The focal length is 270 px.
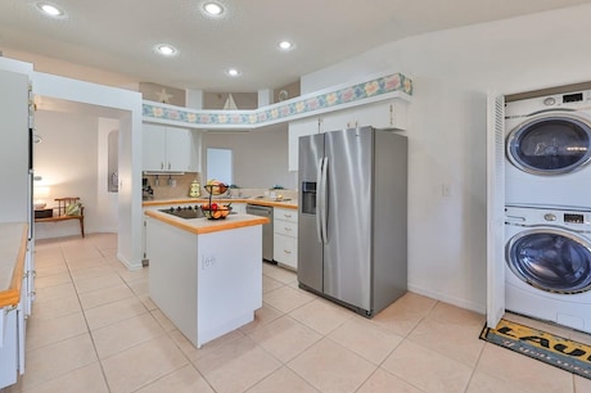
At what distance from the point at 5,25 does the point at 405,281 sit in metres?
4.90

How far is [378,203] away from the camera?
2.49 m

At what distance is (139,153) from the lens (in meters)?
3.42

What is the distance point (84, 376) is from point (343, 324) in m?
1.84

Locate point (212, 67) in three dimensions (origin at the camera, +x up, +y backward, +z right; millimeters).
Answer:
(1842, -3544, -1181)

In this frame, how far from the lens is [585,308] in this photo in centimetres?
223

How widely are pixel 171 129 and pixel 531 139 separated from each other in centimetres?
439

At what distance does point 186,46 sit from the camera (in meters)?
2.93

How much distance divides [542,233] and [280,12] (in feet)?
9.63

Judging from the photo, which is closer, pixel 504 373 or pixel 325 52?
pixel 504 373

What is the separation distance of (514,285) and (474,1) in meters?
2.42

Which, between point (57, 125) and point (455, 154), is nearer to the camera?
point (455, 154)

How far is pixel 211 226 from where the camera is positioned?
76.0 inches

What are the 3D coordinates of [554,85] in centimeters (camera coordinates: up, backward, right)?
(87, -206, 197)

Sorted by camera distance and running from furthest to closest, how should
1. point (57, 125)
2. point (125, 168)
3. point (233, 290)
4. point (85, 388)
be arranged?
point (57, 125) → point (125, 168) → point (233, 290) → point (85, 388)

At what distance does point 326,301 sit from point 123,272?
2.53 meters

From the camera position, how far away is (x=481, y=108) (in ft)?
8.21

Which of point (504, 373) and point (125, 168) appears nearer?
point (504, 373)

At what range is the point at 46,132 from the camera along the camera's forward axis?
16.0 ft

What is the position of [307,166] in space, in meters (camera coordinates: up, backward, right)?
(0.35, -2.87, 0.12)

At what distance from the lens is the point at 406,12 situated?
2324 mm

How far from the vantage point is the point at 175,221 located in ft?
6.92

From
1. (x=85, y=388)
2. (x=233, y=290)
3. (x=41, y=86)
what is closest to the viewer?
(x=85, y=388)
